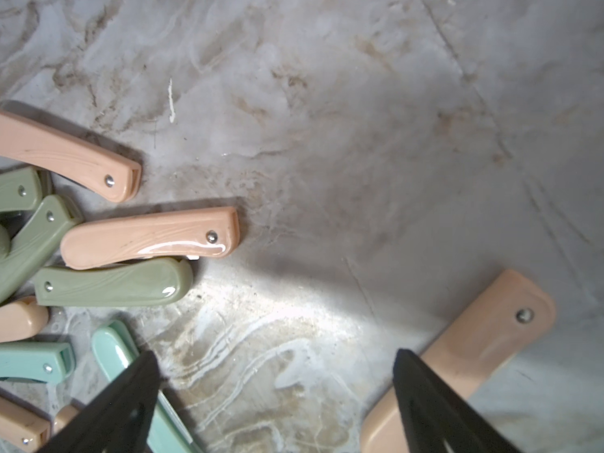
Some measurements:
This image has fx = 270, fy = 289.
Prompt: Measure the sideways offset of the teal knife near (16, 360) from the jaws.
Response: Left: 16.1 cm

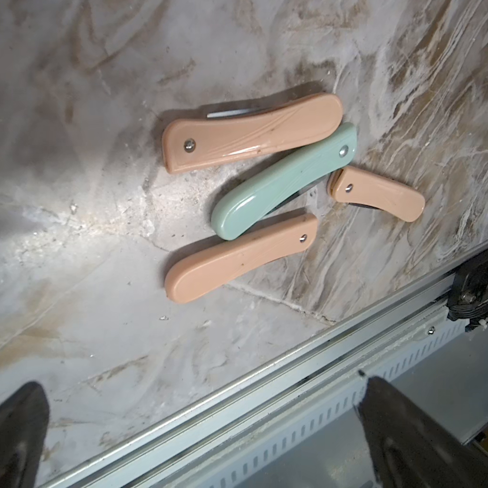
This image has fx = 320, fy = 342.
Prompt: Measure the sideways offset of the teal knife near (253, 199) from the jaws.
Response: Right: 2.5 cm

